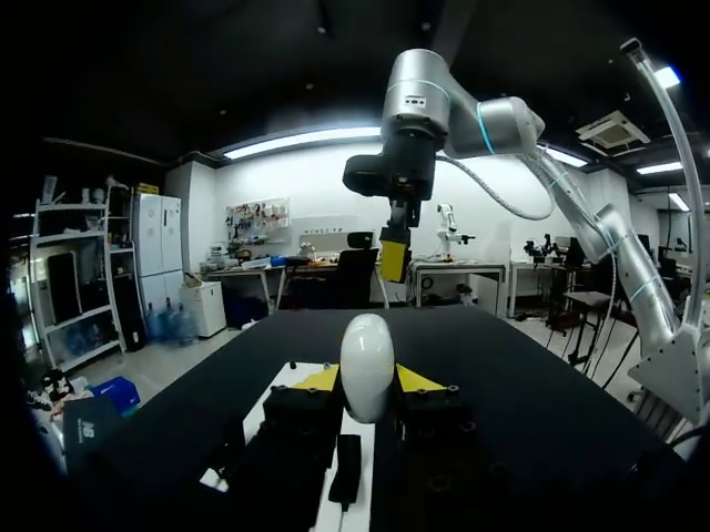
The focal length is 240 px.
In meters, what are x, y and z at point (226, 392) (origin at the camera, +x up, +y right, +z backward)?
(-0.174, -0.221, -0.278)

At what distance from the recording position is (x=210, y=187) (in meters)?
3.053

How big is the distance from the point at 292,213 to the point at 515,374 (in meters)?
3.316

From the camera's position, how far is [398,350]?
442 millimetres

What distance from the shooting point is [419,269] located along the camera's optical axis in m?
2.280

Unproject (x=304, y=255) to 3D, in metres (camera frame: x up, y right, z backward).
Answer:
(0.322, -0.908, -3.086)

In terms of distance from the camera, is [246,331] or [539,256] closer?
[246,331]

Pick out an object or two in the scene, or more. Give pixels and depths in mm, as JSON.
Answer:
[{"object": "case", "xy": [366, 367], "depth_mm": 100}]

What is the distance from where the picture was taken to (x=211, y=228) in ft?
10.381

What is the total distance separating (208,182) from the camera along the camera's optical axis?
2973 mm

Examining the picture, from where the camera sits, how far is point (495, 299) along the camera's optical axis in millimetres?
2603

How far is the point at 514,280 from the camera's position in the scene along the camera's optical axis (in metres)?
2.602

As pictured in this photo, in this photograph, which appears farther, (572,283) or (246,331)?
(572,283)

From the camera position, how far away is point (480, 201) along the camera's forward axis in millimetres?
2936

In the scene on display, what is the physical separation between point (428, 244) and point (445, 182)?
36.51 inches

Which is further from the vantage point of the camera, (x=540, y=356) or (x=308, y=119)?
(x=308, y=119)

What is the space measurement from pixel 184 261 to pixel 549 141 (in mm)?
5909

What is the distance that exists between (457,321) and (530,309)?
3.205m
